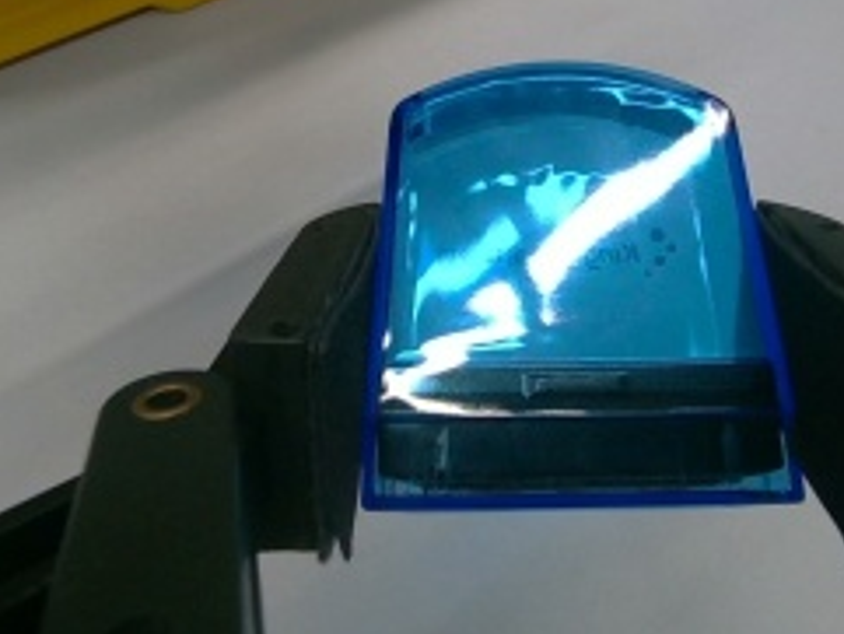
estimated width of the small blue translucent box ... 4.6 cm.
